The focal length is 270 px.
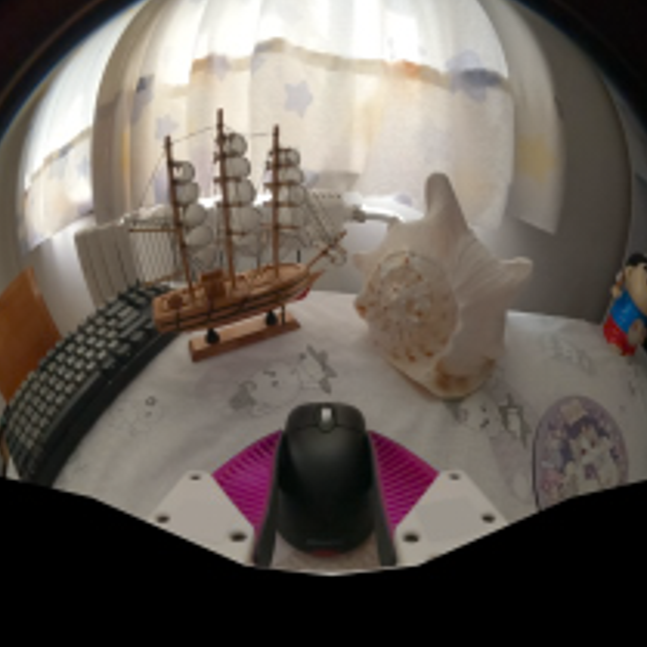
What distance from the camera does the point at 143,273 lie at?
0.648 ft

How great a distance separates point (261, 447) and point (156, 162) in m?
0.651

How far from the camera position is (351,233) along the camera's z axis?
528 mm

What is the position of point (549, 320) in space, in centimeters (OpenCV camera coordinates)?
(40.8, -0.9, 36.0)

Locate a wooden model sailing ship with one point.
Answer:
(236,233)

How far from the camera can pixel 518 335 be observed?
1.051 ft

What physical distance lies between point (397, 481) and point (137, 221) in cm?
69.9

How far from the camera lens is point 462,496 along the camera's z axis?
0.245 ft

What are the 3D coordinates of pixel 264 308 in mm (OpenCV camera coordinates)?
(-60, -16, 274)

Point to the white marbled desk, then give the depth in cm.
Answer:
(280, 388), 24.7 cm

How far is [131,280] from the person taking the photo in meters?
0.603

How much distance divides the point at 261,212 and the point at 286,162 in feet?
0.171

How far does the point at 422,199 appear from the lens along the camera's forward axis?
1.426 feet

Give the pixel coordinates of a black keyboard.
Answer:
(78, 376)

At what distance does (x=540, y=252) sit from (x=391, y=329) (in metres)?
0.583

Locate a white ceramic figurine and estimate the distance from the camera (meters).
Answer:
(444, 304), 0.225 meters

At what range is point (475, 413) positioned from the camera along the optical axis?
0.723ft

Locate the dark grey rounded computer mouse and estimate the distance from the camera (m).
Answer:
(326, 472), 0.117 m

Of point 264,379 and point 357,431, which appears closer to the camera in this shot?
point 357,431

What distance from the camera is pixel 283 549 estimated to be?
0.419 feet

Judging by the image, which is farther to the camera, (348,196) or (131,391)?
(348,196)

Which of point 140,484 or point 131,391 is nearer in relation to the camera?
point 140,484
